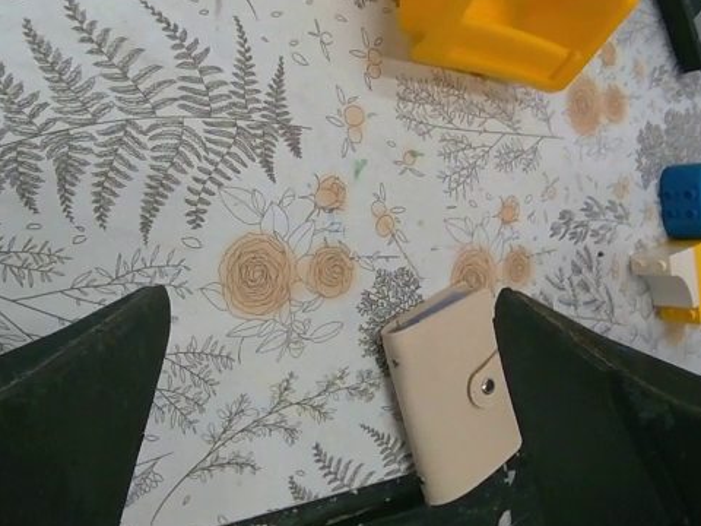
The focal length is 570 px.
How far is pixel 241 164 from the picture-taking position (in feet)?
0.862

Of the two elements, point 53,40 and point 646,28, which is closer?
point 53,40

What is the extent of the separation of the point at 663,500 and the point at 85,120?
0.224 meters

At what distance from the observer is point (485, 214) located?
1.185 feet

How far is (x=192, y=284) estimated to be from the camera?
9.89 inches

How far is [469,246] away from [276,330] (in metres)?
0.139

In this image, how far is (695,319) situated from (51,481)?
49.9 cm

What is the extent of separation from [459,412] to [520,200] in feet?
0.477

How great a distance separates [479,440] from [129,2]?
0.290 metres

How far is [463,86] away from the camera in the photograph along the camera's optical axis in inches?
13.63

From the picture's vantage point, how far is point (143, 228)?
23.8 cm

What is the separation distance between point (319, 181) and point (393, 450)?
15.4 cm

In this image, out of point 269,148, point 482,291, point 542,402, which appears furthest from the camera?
point 482,291

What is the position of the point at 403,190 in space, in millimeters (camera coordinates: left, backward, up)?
(-30, -321, 41)

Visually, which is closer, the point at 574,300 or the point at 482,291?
the point at 482,291

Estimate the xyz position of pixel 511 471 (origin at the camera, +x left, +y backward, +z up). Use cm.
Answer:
(-10.8, -38.9, -13.8)

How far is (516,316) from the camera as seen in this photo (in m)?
0.136

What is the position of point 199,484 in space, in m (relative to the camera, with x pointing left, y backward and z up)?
(0.067, -0.257, -0.098)

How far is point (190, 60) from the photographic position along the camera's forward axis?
0.246 m

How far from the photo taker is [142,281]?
0.782 feet

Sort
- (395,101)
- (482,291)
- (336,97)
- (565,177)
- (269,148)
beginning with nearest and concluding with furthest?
(269,148) < (336,97) < (395,101) < (482,291) < (565,177)

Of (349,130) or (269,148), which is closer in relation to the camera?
(269,148)

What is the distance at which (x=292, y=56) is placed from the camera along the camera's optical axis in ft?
0.906
